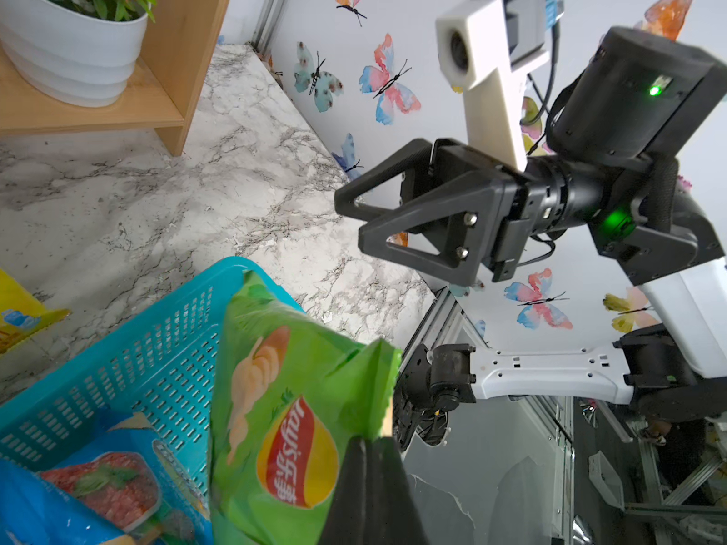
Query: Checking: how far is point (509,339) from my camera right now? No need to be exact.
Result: 79 centimeters
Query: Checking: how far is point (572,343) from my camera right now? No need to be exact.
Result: 70 centimeters
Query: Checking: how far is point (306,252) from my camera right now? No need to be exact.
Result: 57 centimeters
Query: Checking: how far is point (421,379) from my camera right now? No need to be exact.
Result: 55 centimeters
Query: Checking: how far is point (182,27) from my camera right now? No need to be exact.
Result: 37 centimeters
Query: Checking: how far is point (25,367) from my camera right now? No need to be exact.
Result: 30 centimeters
